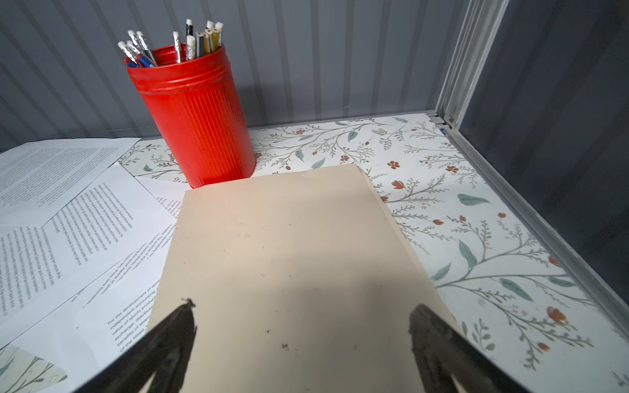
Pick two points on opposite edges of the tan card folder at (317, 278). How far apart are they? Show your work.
Physical span: about 25.8 cm
Edge pixels: (161, 279), (428, 278)
Span in the image = sqrt((428 - 161)^2 + (279 - 278)^2) = 267 px
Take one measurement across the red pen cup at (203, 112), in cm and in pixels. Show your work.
Physical span: about 9.7 cm
Edge pixels: (157, 125), (239, 102)
Span in the image = sqrt((239 - 157)^2 + (125 - 102)^2) = 85 px
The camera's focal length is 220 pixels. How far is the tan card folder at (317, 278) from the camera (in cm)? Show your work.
Distance from the camera = focal length * physical span / span in the image = 220 * 25.8 / 267 = 21.3 cm
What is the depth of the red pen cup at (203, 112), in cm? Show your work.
Distance from the camera = focal length * physical span / span in the image = 220 * 9.7 / 85 = 25.1 cm
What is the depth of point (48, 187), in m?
0.353
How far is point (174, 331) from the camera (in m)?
0.080
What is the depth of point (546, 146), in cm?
26.7
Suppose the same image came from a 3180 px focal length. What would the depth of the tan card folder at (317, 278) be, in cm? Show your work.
Distance from the camera = focal length * physical span / span in the image = 3180 * 25.8 / 267 = 307.3 cm
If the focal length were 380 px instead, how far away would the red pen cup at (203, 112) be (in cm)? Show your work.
Distance from the camera = focal length * physical span / span in the image = 380 * 9.7 / 85 = 43.4 cm
